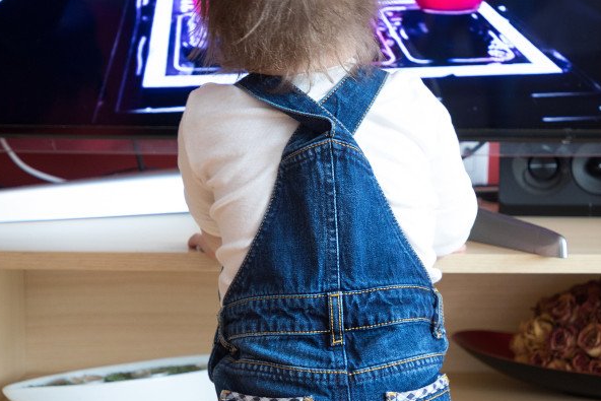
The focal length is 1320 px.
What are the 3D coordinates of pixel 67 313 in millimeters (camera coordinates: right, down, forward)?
(-373, 181, 2112)

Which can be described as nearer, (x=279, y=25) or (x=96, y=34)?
(x=279, y=25)

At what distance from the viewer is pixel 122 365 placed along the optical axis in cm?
203

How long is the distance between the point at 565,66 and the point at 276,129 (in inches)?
24.0

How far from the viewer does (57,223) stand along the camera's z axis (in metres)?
1.82

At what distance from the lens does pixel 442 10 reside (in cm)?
182

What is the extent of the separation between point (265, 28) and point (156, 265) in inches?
16.1

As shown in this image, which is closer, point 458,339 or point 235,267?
point 235,267

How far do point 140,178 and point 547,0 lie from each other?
24.4 inches

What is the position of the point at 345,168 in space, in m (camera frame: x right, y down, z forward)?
(0.05, -0.03, 1.35)

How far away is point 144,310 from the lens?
2.11m

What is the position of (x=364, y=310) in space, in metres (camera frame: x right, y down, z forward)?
(0.07, 0.11, 1.36)

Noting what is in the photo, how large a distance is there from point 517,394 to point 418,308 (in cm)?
63

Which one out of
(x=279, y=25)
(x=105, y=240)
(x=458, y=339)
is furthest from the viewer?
(x=458, y=339)

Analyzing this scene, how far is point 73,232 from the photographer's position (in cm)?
176

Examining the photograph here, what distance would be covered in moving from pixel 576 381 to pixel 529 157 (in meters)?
0.33

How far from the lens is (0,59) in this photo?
1853 millimetres

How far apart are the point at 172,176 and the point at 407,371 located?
656 mm

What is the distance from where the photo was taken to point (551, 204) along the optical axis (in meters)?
1.89

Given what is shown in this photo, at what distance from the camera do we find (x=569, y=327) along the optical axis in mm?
1885

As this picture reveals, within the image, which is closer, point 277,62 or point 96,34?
point 277,62

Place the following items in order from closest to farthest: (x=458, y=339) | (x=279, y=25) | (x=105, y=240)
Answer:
(x=279, y=25) → (x=105, y=240) → (x=458, y=339)

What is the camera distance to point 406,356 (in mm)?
1373
